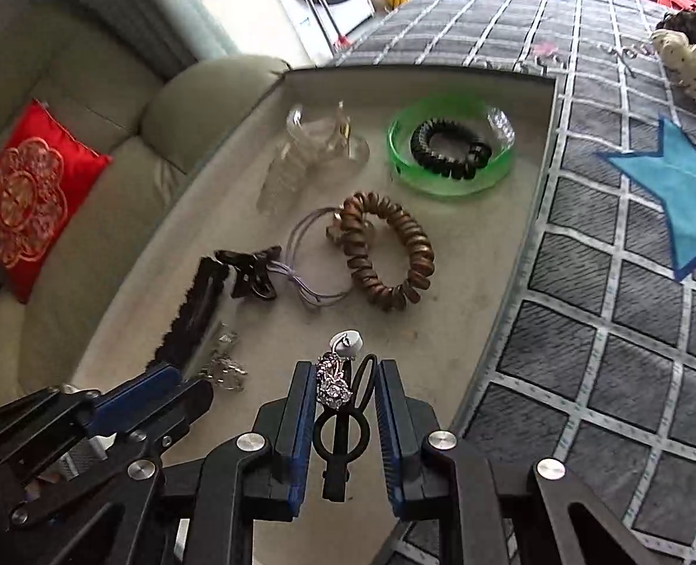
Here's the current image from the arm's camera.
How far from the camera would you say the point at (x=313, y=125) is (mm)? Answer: 208
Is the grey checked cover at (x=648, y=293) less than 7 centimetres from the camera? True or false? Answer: False.
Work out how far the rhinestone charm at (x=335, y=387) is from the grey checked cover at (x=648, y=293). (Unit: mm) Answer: 146
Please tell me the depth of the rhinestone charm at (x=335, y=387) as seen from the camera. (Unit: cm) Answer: 12.8
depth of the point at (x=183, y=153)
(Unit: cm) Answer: 48.2
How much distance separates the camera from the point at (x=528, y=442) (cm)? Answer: 11.9
